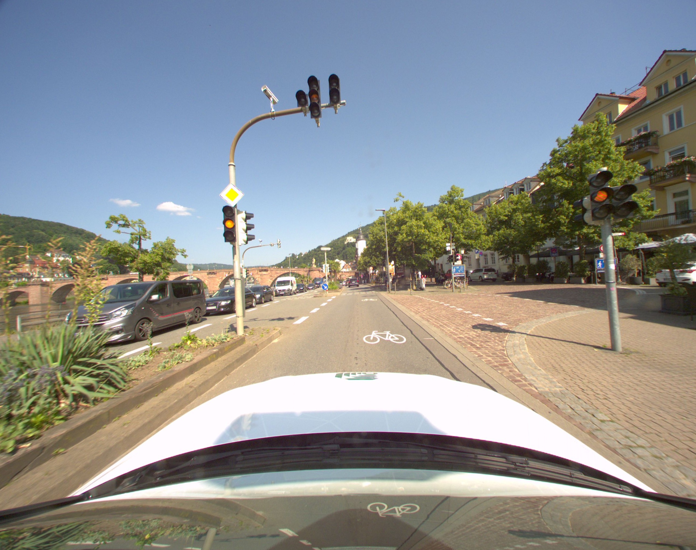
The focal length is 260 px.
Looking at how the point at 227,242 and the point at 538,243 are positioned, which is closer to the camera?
the point at 227,242

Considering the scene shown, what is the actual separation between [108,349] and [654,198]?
115 ft

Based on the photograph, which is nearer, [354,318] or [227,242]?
[227,242]

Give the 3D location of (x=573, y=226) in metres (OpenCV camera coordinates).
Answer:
(15.80, -3.29, 18.60)

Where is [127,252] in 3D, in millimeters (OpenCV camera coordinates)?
(-13484, -1261, 15549)

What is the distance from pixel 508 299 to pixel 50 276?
47.3 ft

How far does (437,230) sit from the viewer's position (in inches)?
897

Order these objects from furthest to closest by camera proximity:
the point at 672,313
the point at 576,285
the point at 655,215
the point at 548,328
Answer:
the point at 655,215 → the point at 576,285 → the point at 672,313 → the point at 548,328

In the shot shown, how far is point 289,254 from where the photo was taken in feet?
164

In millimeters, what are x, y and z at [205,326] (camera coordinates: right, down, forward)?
(-5871, 2073, 10346)

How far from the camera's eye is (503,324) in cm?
714

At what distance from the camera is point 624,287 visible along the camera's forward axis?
614 inches

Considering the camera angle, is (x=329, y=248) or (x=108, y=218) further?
(x=329, y=248)

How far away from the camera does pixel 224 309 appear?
44.5 feet

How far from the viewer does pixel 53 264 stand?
9.68 ft

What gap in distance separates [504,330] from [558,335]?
1.04 m

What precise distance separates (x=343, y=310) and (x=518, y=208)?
24.7 metres

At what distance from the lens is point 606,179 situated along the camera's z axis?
458cm

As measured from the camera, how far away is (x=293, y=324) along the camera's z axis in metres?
8.85

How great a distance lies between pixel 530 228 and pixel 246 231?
23698mm

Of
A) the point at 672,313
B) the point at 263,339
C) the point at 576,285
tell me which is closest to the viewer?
the point at 263,339

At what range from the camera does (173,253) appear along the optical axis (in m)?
17.9

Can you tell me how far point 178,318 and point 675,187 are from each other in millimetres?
35283
